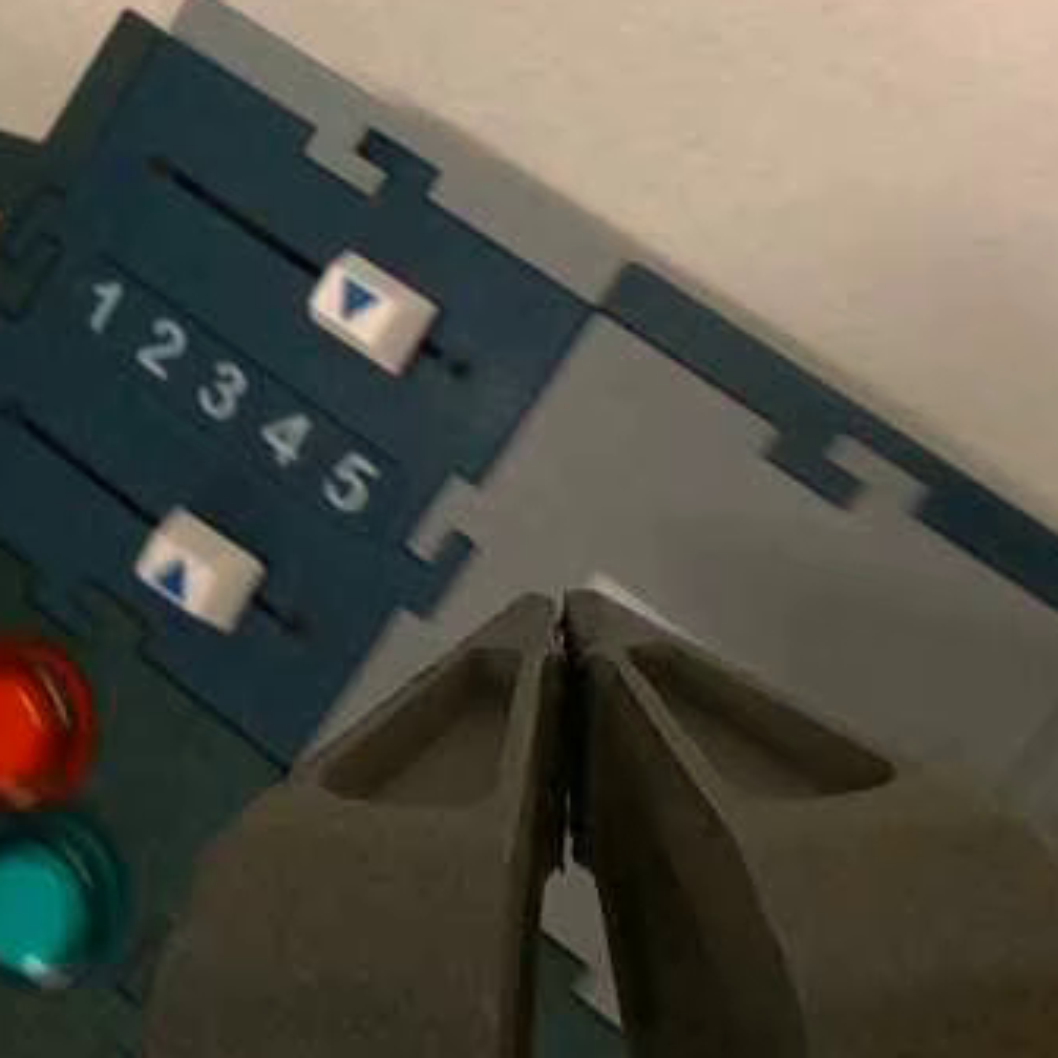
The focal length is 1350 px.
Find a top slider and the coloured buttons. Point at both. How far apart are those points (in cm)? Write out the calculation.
Top slider: at (369, 307), depth ≈ 22.7 cm
Coloured buttons: at (17, 716), depth ≈ 24.6 cm
Difference in the image plane ≈ 10.0 cm
Depth difference = 24.6 − 22.7 = 1.9 cm
Straight-line distance = √(difference in the image plane² + depth difference²) = √(10.0² + 1.9²) = 10.2 cm
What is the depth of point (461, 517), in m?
0.237
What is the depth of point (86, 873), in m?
0.247
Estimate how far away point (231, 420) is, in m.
0.247
